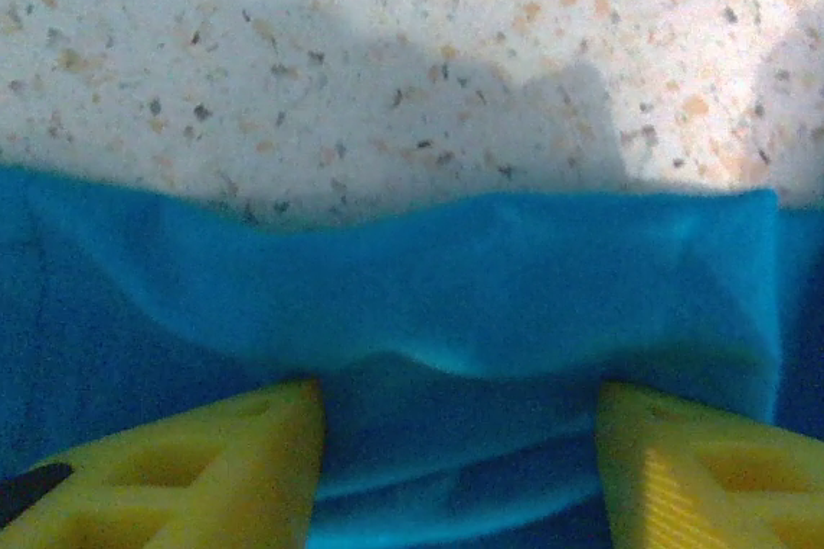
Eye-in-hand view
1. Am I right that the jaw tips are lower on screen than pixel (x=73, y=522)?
no
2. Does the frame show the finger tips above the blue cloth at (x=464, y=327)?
no
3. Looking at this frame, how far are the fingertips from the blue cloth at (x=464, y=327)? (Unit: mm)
19
